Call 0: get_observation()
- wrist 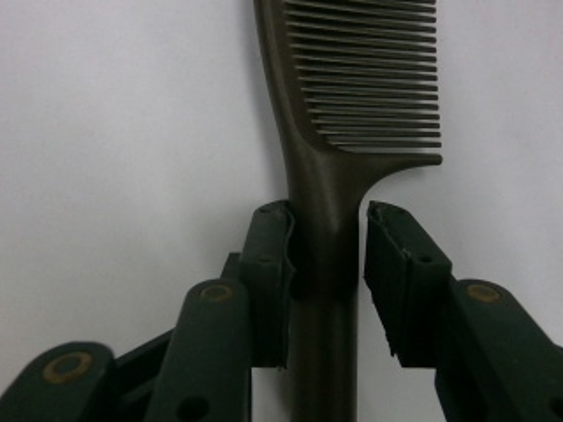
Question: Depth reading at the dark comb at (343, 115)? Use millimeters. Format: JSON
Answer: {"estimate_mm": 83}

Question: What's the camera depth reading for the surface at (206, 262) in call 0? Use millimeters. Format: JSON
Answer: {"estimate_mm": 107}

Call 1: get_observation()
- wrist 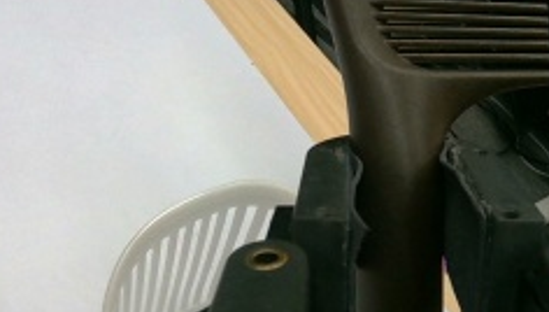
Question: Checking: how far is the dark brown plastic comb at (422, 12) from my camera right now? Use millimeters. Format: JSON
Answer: {"estimate_mm": 84}

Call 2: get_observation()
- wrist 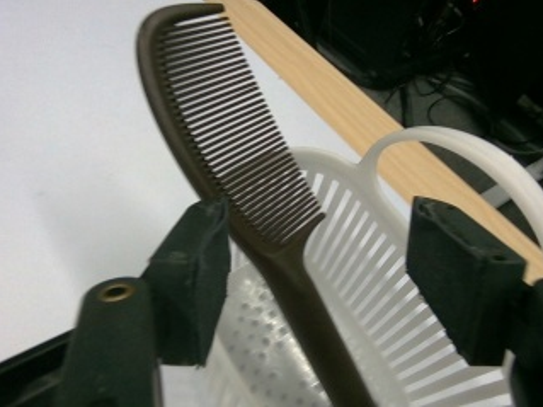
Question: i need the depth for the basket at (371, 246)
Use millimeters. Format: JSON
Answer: {"estimate_mm": 179}

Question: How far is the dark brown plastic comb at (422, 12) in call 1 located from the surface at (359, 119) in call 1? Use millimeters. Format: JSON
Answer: {"estimate_mm": 21}

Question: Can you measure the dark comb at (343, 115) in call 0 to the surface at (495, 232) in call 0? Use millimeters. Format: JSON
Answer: {"estimate_mm": 73}

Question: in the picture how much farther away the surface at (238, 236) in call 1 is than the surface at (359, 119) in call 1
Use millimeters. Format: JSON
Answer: {"estimate_mm": 116}

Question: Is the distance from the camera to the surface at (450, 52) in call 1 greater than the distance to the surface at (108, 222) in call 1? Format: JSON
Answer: {"estimate": false}

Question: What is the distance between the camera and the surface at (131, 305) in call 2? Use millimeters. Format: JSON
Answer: {"estimate_mm": 63}

